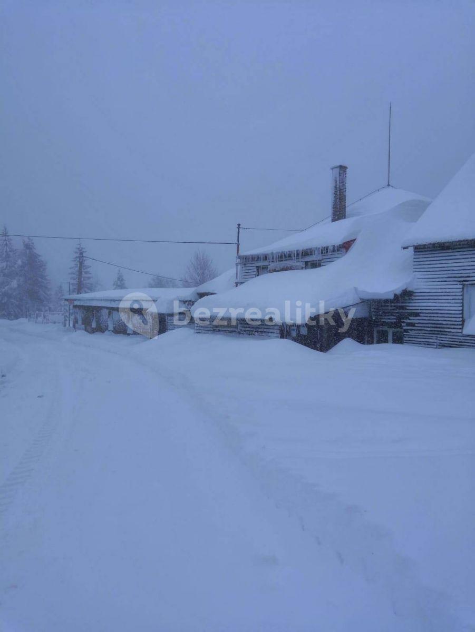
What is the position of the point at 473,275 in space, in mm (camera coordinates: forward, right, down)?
(15219, 8932, -1529)

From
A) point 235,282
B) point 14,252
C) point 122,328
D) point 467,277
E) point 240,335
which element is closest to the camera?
point 467,277

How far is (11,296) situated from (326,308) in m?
49.4

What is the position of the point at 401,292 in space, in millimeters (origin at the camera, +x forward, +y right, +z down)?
(16609, 6804, -992)

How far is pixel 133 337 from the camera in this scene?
29641 millimetres

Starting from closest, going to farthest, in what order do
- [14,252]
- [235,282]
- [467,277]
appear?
[467,277] → [235,282] → [14,252]

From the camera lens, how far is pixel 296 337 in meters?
18.9

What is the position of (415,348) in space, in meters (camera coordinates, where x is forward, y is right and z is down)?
(14.94, 6.61, 1.23)

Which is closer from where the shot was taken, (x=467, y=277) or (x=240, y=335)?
(x=467, y=277)

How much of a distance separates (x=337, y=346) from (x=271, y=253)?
29.6ft

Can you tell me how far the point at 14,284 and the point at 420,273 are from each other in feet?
169

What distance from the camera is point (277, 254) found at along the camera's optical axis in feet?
78.7

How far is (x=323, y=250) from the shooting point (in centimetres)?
2144

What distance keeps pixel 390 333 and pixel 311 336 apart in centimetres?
351

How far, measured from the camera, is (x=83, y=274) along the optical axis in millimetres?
70500

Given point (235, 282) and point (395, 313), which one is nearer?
point (395, 313)

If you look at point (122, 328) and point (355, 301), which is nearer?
point (355, 301)

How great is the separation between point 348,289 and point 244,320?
246 inches

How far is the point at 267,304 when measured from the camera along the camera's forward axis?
18.9m

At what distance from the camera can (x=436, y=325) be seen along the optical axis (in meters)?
16.1

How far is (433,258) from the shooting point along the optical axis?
53.5 ft

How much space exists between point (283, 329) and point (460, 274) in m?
7.47

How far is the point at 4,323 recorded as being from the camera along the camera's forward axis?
144 feet
